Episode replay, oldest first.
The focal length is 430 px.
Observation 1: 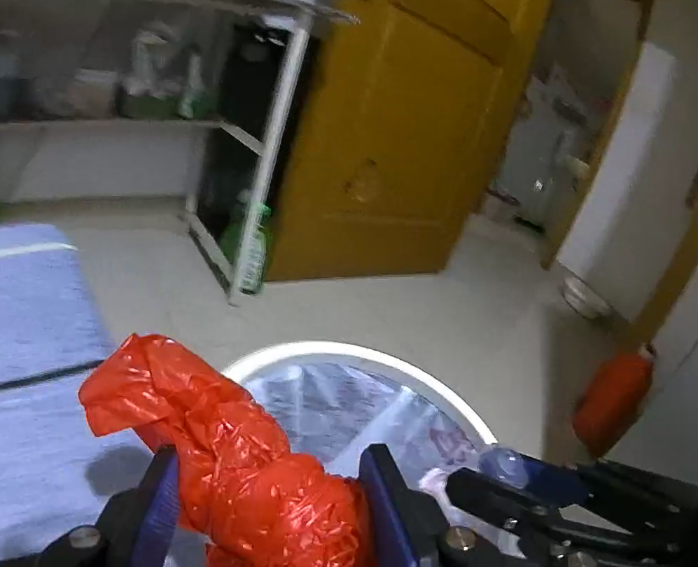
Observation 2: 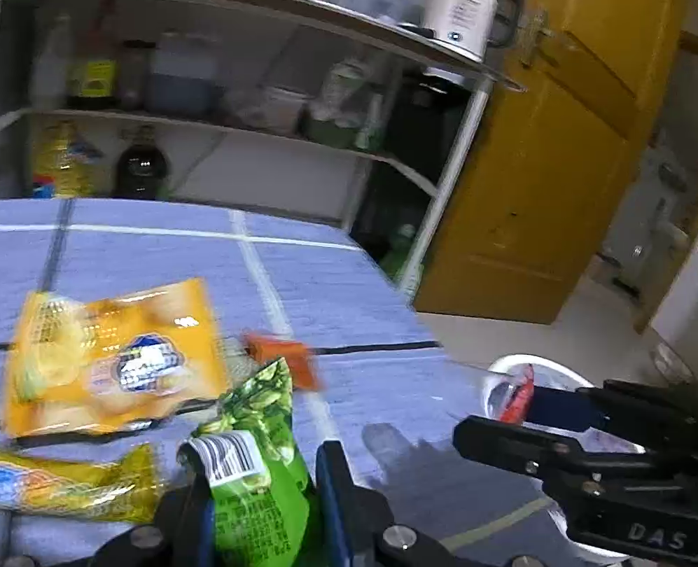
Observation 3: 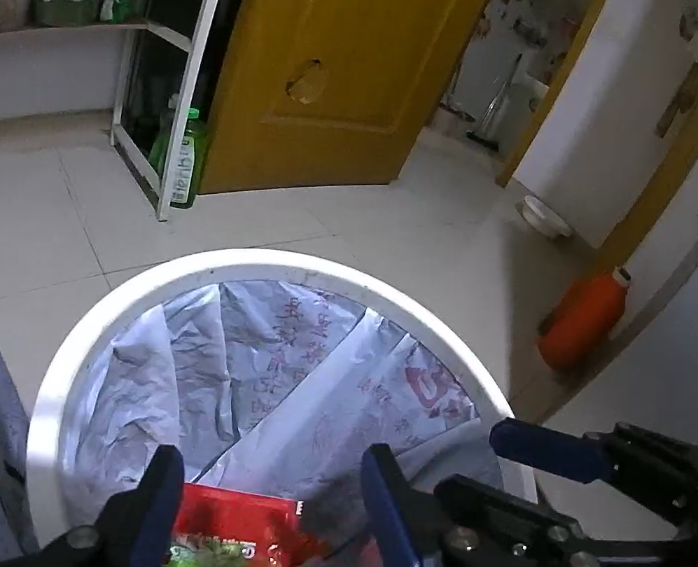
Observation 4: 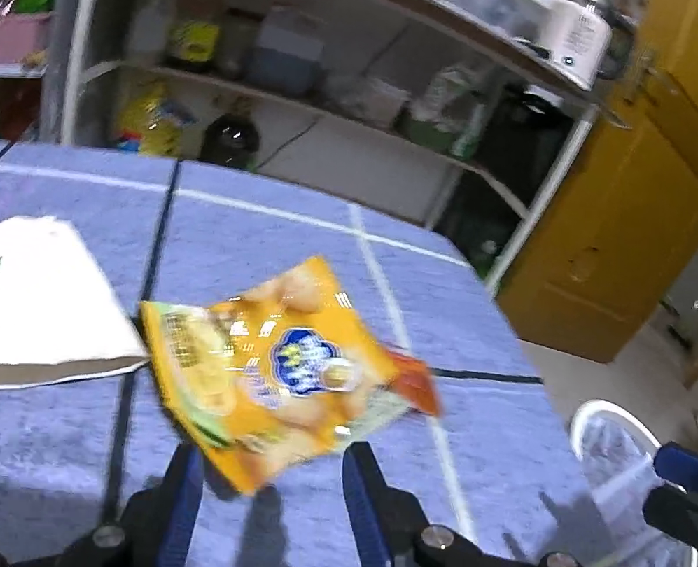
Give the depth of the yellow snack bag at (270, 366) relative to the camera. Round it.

Approx. 20 cm

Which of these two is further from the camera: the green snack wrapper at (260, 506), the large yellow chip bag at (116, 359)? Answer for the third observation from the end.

The large yellow chip bag

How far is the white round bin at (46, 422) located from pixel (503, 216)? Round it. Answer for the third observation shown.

Approx. 205 cm

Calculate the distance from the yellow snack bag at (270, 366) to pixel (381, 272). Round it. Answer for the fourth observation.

Approx. 17 cm

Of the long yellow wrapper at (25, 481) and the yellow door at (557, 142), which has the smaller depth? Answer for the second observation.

The long yellow wrapper

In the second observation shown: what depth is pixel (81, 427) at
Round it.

Approx. 16 cm

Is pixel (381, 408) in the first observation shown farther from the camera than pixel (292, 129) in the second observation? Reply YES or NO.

NO

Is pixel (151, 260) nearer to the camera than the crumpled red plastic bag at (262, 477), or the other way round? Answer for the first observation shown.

The crumpled red plastic bag at (262, 477)

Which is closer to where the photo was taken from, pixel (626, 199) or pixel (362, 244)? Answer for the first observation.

Pixel (362, 244)

